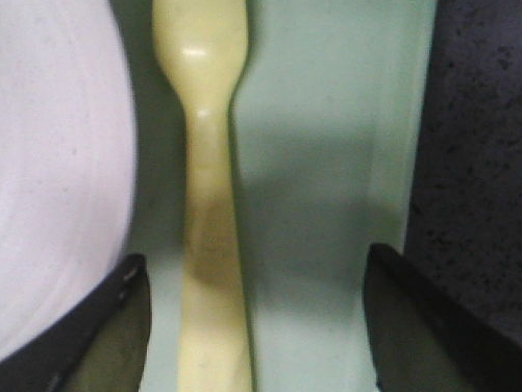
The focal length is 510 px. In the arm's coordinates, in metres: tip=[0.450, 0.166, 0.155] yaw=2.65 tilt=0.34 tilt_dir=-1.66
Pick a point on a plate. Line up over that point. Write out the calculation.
Plate: at (29, 119)
Where the gripper would land: (281, 253)
Offset right in the image: about -0.070 m
Offset up in the image: about 0.041 m
Image right, in the arm's axes = (cos(yaw), sin(yaw)) = (cos(2.65), sin(2.65)) = (-0.882, 0.472)
Image up, in the arm's axes = (-sin(yaw), cos(yaw)) = (-0.472, -0.882)
Move = offset right * image right + offset up * image up = -0.070 * (-0.882, 0.472) + 0.041 * (-0.472, -0.882) = (0.042, -0.069) m
Goal = tip + move = (0.450, 0.166) + (0.042, -0.069) = (0.492, 0.097) m
Distance to move = sqrt(0.042^2 + (-0.069)^2) = 0.081 m
Already lined up (within 0.02 m)? 0.081 >= 0.02, so no
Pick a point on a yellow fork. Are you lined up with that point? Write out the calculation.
Yellow fork: at (200, 24)
Where the gripper would land: (281, 253)
Offset right in the image: about -0.019 m
Offset up in the image: about 0.065 m
Image right, in the arm's axes = (cos(yaw), sin(yaw)) = (cos(2.65), sin(2.65)) = (-0.882, 0.472)
Image up, in the arm's axes = (-sin(yaw), cos(yaw)) = (-0.472, -0.882)
Move = offset right * image right + offset up * image up = -0.019 * (-0.882, 0.472) + 0.065 * (-0.472, -0.882) = (-0.014, -0.066) m
Goal = tip + move = (0.450, 0.166) + (-0.014, -0.066) = (0.436, 0.100) m
Distance to move = sqrt((-0.014)^2 + (-0.066)^2) = 0.067 m
Lined up (within 0.02 m)? 0.067 >= 0.02, so no
